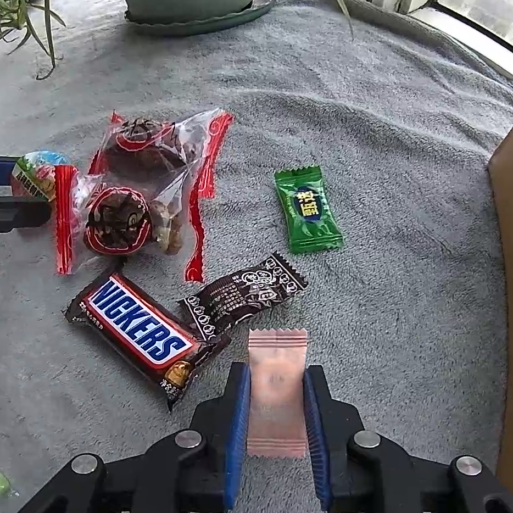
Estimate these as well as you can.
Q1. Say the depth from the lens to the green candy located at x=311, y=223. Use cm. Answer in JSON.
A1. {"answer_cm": 15.6}

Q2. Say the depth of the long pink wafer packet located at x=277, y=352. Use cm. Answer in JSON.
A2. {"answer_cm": 12.0}

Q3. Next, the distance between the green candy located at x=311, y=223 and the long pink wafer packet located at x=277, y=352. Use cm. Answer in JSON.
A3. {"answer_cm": 6.7}

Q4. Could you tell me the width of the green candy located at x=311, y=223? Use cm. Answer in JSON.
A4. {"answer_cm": 2.1}

